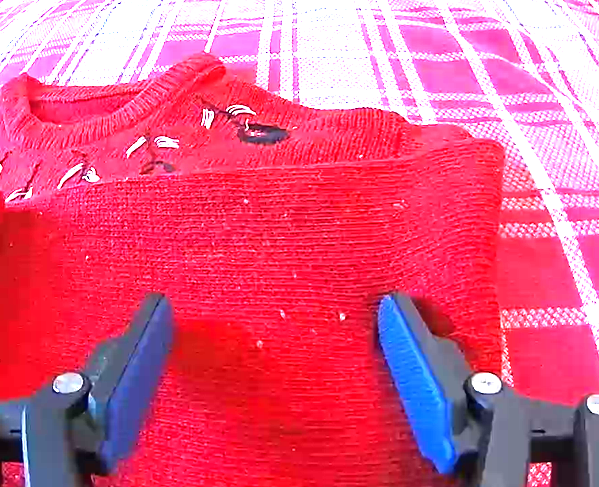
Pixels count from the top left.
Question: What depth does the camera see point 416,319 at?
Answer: About 10.2 cm.

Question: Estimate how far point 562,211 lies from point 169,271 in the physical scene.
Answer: About 15.0 cm, straight-line.

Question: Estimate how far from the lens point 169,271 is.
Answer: It's roughly 13.6 cm from the lens.

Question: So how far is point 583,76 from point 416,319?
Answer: I'd say 21.2 cm.

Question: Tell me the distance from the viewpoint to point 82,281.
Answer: 13.6 cm, roughly.

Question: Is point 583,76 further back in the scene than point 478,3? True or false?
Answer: False.

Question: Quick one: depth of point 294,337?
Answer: Close to 12.3 cm.

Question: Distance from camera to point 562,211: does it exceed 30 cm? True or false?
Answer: False.

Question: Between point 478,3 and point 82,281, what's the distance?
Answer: Looks like 31.1 cm.

